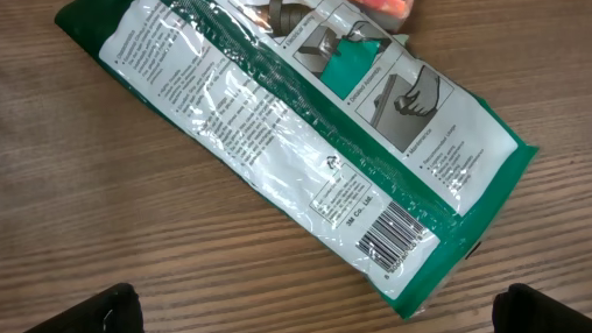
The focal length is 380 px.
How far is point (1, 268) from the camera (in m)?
0.230
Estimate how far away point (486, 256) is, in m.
0.275
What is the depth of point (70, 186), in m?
0.238
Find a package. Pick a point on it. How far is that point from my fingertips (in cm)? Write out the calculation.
Where the fingertips would meet: pixel (320, 303), depth: about 9.5 cm
Package: pixel (383, 156), depth: about 22.5 cm
Forward = object depth - fingertip depth = 22.5 - 9.5 = 13.0 cm
Right of the fingertips: about 3.6 cm
Down from the fingertips: about -4.2 cm
Distance = sqrt(forward^2 + right^2 + down^2) = sqrt(13.0^2 + 3.6^2 + (-4.2)^2) = 14.1 cm
